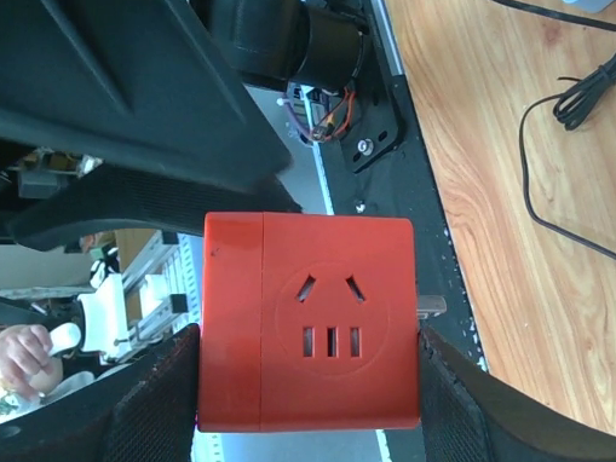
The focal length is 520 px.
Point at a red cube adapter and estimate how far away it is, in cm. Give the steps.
Location: (310, 352)
Edges: (202, 322), (416, 322)
Size in the image = 416 - 202 = 214 px
Real size ≈ 5.5 cm
Distance = focal length * real size / size in the image = 520 * 5.5 / 214 = 13.4 cm
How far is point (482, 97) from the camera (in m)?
0.352
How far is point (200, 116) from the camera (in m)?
0.110
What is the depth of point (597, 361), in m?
0.292
